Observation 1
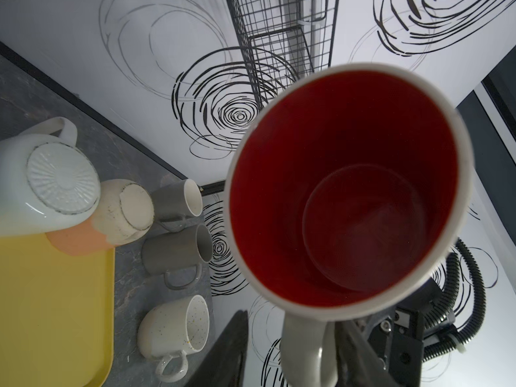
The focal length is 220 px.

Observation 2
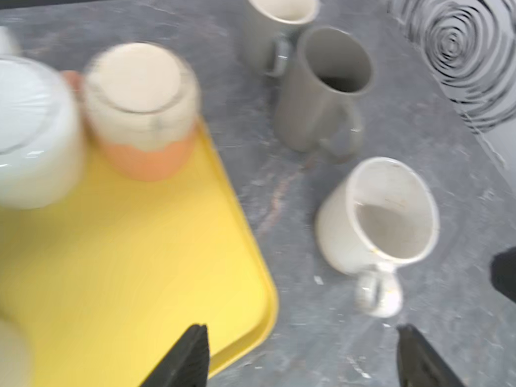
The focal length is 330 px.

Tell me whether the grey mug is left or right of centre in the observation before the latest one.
Left.
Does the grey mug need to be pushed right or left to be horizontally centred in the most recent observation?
Left.
